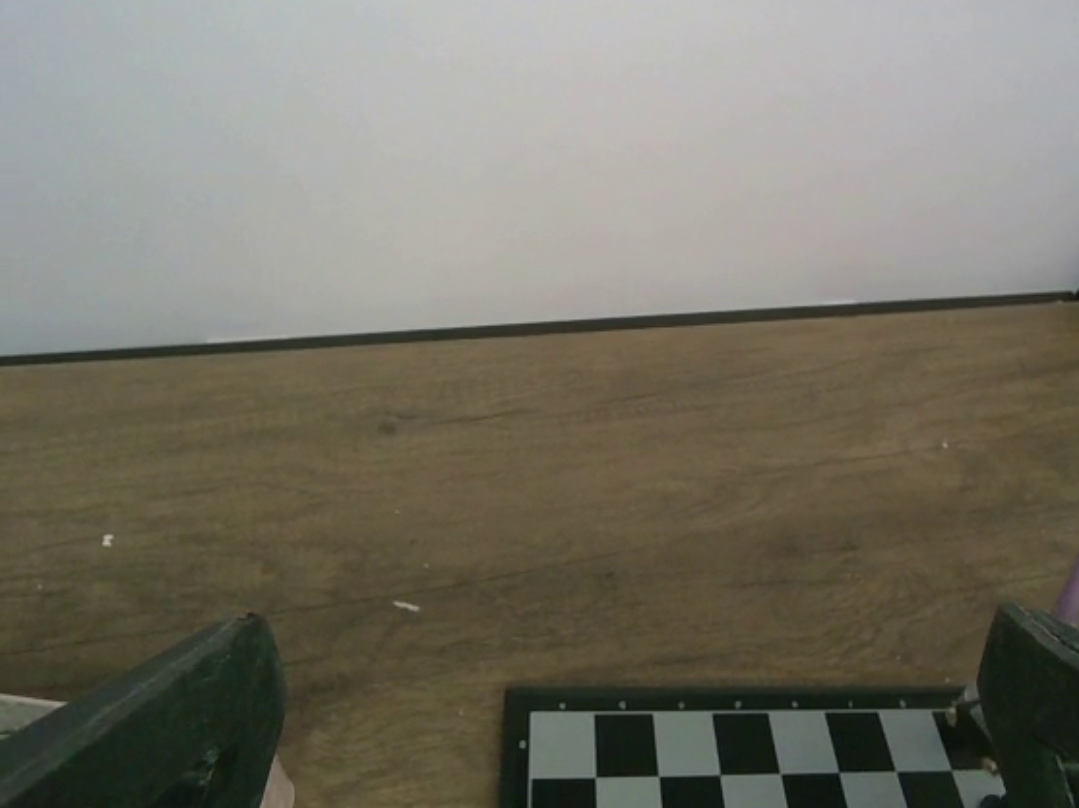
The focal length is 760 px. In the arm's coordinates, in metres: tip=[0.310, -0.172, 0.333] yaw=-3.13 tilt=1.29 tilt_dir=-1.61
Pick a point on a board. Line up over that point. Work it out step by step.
Board: at (605, 764)
Going straight down, the gripper lands: below the picture
Error right in the picture ≈ 0.033 m
Error up in the picture ≈ 0.111 m
Picture right, in the arm's axes = (cos(yaw), sin(yaw)) = (cos(-3.13), sin(-3.13)) = (-1.000, -0.012)
Picture up, in the arm's axes = (-sin(yaw), cos(yaw)) = (0.012, -1.000)
Move = error right × picture right + error up × picture up = 0.033 × (-1.000, -0.012) + 0.111 × (0.012, -1.000) = (-0.032, -0.111) m
Goal = tip + move = (0.310, -0.172) + (-0.032, -0.111) = (0.278, -0.283) m
Distance to move = √((-0.032)² + (-0.111)²) = 0.116 m
Lined up before the move (within 0.02 m)? 0.116 ≥ 0.02, so no
